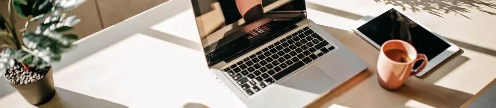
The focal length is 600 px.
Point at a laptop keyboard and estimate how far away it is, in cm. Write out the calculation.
Position in the image: (278, 60)
Edges: (233, 80), (323, 38)
Size in pixels = √((323 − 233)² + (80 − 38)²) = 99 px
Real size ≈ 22.1 cm
Depth = focal length × real size / size in pixels = 600 × 22.1 / 99 = 133.9 cm
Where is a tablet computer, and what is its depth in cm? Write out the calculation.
Position in the image: (406, 33)
Edges: (360, 19), (453, 54)
Size in pixels = √((453 − 360)² + (54 − 19)²) = 99 px
Real size ≈ 23.3 cm
Depth = focal length × real size / size in pixels = 600 × 23.3 / 99 = 141.2 cm
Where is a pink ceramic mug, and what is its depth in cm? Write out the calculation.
Position in the image: (398, 63)
Edges: (380, 86), (412, 45)
Size in pixels = √((412 − 380)² + (86 − 45)²) = 52 px
Real size ≈ 10.7 cm
Depth = focal length × real size / size in pixels = 600 × 10.7 / 52 = 123.5 cm
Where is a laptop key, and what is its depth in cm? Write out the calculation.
Position in the image: (288, 70)
Edges: (265, 81), (302, 62)
Size in pixels = √((302 − 265)² + (81 − 62)²) = 42 px
Real size ≈ 9.1 cm
Depth = focal length × real size / size in pixels = 600 × 9.1 / 42 = 130.0 cm
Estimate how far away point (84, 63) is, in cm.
142.3
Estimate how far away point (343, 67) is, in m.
1.330
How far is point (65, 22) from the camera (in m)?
1.224
